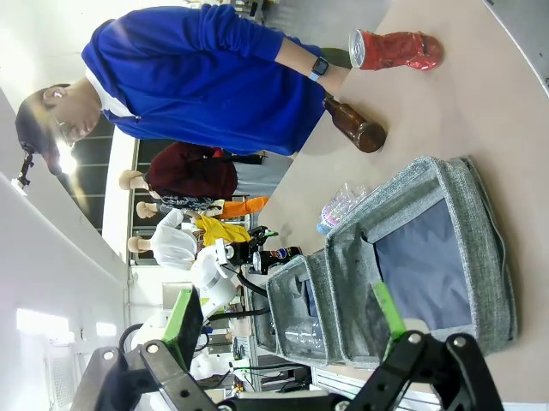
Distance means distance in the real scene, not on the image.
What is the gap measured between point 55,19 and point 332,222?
14.144ft

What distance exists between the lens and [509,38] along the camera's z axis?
0.229m

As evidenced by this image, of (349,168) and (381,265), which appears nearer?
(381,265)

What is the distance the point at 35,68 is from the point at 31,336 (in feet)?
11.490

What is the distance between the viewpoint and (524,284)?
9.49 inches

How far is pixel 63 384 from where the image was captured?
2.020 meters

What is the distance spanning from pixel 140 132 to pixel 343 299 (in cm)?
62.9

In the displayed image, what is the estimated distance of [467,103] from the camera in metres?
0.310

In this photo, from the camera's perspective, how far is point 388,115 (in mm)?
466

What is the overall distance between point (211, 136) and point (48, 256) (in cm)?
271.9

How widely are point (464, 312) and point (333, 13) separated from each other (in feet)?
8.353

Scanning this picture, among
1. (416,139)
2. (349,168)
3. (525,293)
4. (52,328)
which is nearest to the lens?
(525,293)

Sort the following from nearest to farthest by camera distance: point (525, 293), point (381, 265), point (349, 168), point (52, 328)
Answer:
point (525, 293) → point (381, 265) → point (349, 168) → point (52, 328)

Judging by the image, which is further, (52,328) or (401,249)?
(52,328)

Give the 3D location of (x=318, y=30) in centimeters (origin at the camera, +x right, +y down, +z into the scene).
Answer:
(38.7, -162.5, 243.1)

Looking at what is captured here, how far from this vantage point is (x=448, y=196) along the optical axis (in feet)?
0.853

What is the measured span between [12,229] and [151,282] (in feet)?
12.183

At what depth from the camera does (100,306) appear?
11.808 feet

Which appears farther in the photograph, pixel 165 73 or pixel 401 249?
pixel 165 73

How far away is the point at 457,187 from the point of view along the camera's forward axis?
26.8 centimetres

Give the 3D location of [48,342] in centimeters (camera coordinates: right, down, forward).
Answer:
(-199.5, 114.7, 203.9)

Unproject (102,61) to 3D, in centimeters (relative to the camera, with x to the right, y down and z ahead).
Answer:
(-38.4, -33.6, 55.9)

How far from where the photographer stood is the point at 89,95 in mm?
626
